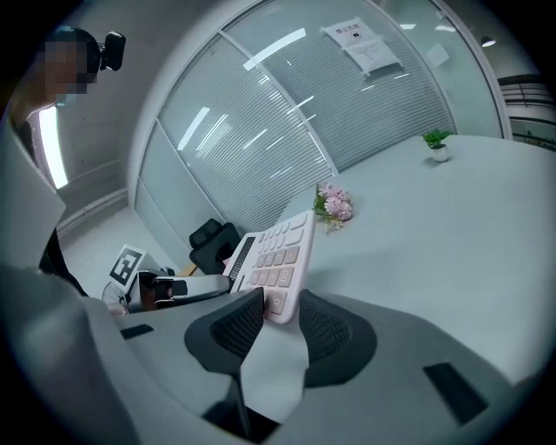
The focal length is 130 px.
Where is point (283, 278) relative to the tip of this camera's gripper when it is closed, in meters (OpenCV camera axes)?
(0.010, -0.004, 0.005)

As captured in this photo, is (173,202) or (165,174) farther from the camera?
(173,202)

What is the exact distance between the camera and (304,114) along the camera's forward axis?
0.730 metres

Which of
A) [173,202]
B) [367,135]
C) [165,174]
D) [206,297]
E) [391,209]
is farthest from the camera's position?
[173,202]

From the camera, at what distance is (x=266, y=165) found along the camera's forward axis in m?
0.960

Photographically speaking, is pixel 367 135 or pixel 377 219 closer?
pixel 377 219

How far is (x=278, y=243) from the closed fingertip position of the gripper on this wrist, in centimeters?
5.0

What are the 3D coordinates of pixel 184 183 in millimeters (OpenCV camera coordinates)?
(-1071, -447, 1256)

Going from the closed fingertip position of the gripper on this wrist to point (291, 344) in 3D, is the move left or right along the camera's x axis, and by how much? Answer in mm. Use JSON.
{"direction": "right", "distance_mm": 23}

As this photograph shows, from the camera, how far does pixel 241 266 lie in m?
0.182

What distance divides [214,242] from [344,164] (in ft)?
4.157

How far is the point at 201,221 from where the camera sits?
145.1 centimetres

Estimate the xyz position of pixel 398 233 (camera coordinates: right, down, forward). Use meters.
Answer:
(0.212, 0.018, 0.189)

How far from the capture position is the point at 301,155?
0.862 meters

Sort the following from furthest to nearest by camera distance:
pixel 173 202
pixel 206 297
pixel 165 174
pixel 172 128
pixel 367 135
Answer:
1. pixel 173 202
2. pixel 165 174
3. pixel 172 128
4. pixel 367 135
5. pixel 206 297

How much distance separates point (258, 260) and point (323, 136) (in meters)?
0.936

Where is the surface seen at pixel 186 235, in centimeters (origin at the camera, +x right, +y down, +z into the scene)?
(-139.0, 18.4, 170.9)

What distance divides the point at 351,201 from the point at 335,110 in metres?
0.724

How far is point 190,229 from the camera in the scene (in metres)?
1.600

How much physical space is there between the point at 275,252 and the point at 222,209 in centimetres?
129.4

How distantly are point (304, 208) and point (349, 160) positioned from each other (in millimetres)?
530

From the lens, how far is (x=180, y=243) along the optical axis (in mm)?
1883

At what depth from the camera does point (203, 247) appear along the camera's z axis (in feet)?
3.723

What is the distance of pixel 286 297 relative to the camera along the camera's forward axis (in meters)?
0.098

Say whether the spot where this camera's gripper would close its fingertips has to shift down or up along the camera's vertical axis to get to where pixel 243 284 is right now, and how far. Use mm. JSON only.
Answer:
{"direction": "down", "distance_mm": 24}

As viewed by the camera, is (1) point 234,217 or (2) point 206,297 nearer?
(2) point 206,297

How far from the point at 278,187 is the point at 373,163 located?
677mm
